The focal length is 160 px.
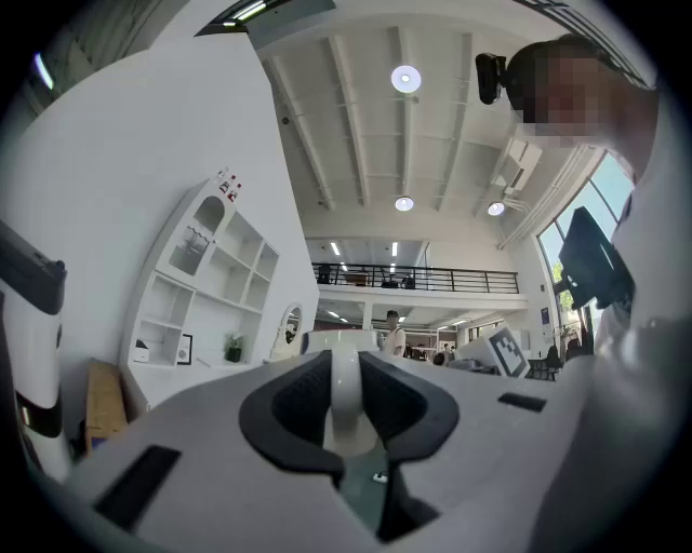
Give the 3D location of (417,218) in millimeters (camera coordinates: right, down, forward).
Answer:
(2980, -2140, 6037)

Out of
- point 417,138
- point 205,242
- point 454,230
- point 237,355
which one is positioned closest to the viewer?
point 205,242

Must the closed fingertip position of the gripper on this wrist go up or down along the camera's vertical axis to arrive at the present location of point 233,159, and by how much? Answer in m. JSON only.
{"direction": "up", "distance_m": 1.063}

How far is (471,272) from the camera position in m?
4.889

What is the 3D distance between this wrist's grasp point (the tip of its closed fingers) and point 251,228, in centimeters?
146.6

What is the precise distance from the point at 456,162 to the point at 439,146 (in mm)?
735

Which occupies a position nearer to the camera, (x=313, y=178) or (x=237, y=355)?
(x=237, y=355)

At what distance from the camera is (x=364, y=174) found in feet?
17.007

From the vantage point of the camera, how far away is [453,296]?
4739 mm

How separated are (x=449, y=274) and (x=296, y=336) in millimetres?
5215

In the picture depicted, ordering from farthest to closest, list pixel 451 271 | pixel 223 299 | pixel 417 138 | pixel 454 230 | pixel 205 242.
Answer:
pixel 454 230 → pixel 451 271 → pixel 417 138 → pixel 223 299 → pixel 205 242

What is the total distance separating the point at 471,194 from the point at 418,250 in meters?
3.014

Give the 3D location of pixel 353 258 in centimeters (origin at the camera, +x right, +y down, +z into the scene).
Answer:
(42.8, -61.3, 756.4)

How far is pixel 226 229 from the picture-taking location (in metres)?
1.227

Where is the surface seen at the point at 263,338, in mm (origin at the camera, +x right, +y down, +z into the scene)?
(-958, 799, 1735)

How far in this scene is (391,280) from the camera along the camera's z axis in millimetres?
5618

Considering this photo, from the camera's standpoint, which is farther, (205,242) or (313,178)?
(313,178)

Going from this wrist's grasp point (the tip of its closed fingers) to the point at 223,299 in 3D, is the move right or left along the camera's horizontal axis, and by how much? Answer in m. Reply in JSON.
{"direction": "left", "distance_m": 0.881}

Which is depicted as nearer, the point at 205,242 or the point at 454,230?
the point at 205,242

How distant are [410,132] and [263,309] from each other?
5.305 metres

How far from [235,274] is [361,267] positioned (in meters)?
5.006

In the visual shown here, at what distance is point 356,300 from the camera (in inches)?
205.07

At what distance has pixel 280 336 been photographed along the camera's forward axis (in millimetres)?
2059

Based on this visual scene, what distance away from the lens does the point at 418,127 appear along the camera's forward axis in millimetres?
3313

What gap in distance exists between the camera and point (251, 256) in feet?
4.396

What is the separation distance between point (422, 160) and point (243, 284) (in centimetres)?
579.7

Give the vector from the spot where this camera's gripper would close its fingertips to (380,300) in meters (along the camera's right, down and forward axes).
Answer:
(1.156, 0.888, 4.993)
